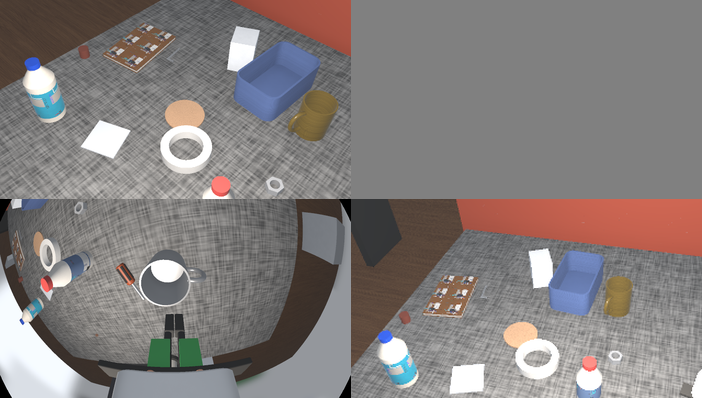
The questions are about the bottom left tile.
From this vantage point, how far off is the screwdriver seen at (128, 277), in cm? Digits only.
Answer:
26.3
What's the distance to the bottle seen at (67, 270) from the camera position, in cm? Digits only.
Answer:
16.8
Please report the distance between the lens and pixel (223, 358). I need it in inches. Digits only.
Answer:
75.1
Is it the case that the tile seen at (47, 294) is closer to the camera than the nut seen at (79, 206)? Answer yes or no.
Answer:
No
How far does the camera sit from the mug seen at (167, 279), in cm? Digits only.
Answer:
29.0
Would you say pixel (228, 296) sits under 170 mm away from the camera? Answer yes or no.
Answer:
No
